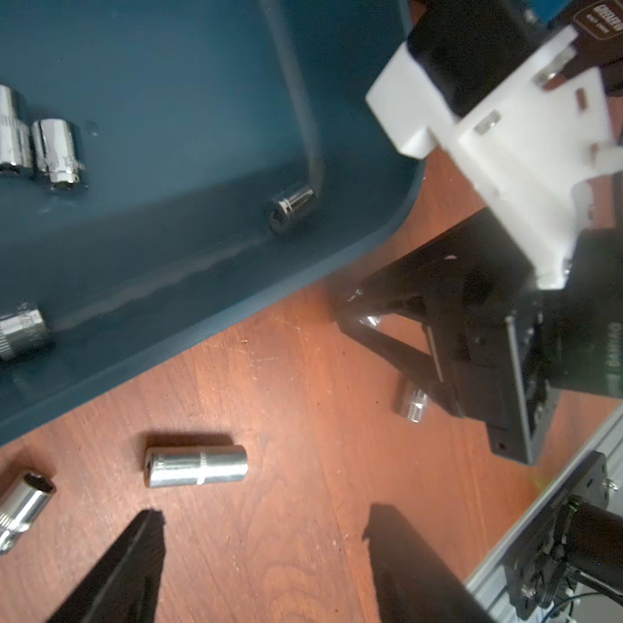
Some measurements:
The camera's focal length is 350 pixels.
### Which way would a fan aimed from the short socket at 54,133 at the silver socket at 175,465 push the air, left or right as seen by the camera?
right

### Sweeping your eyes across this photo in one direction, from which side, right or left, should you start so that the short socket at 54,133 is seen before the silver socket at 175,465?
left

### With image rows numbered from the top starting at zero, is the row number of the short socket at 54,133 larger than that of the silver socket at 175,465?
no

